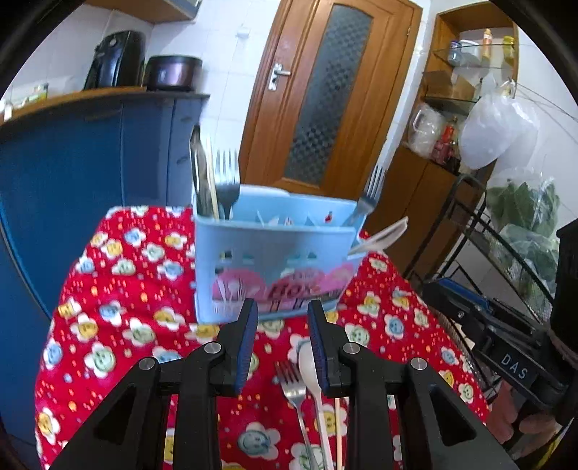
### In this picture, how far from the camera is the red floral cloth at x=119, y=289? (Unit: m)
About 0.227m.

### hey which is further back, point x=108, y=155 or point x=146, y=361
Point x=108, y=155, I'd say.

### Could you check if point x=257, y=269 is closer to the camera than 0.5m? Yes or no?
yes

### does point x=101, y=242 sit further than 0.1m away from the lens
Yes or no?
yes

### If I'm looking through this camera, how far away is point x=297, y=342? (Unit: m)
It's roughly 0.233m from the lens.

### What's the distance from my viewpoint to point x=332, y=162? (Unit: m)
It's about 1.328m away.

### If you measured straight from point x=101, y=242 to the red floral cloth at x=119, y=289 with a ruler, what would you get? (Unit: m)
My estimate is 0.122m.

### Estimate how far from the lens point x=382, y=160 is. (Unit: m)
Its depth is about 1.297m.

